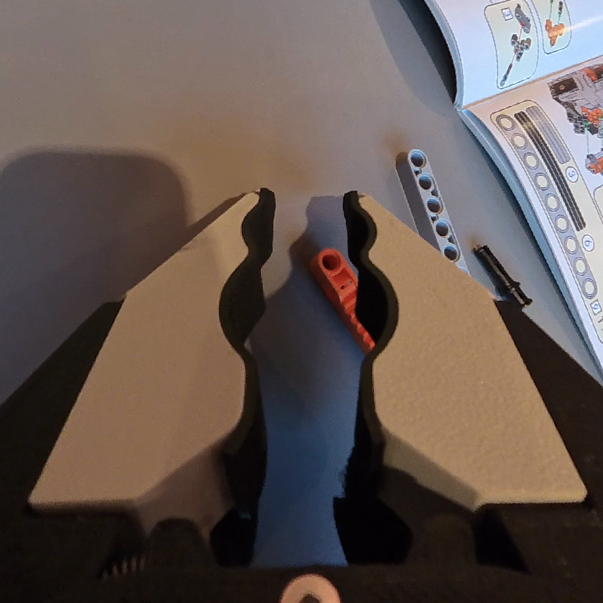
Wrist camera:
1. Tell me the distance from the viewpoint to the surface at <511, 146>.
Somewhere near 17.5 cm.
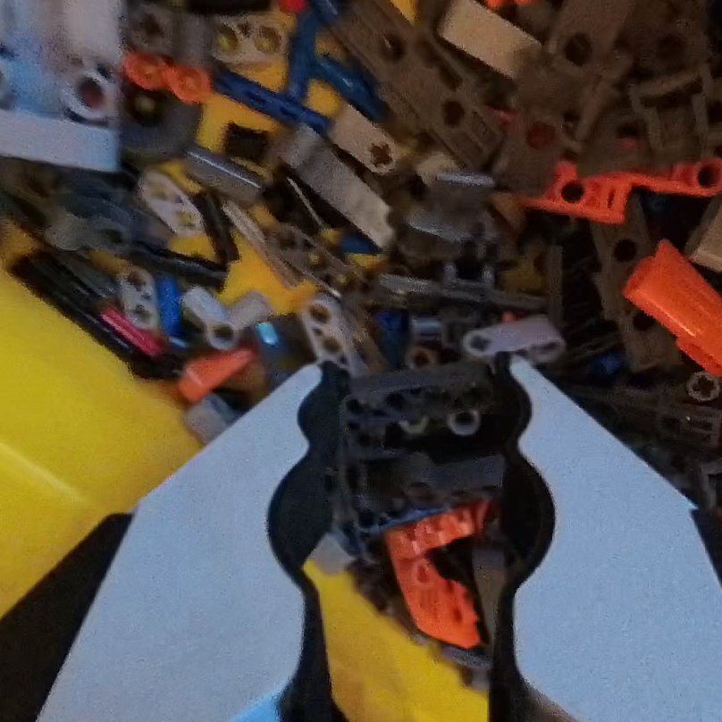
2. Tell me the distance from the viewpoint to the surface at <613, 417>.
Somewhere near 17.0 cm.
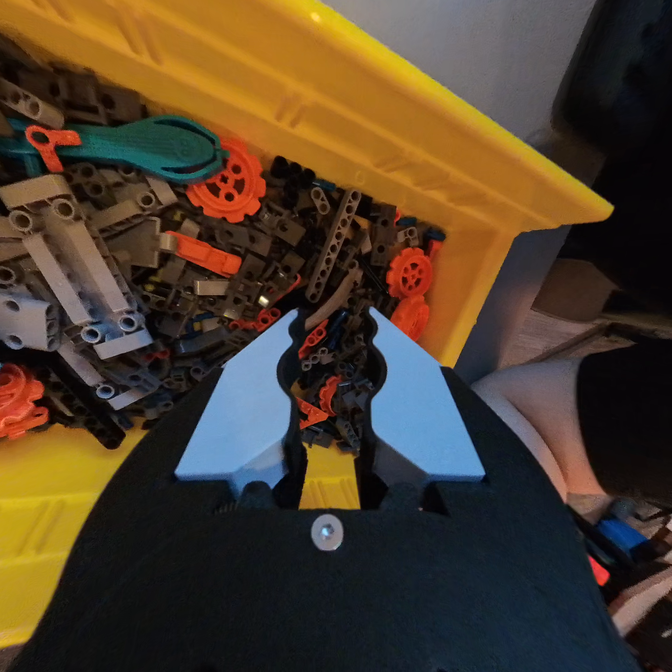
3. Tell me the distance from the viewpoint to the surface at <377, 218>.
Somewhere near 18.2 cm.
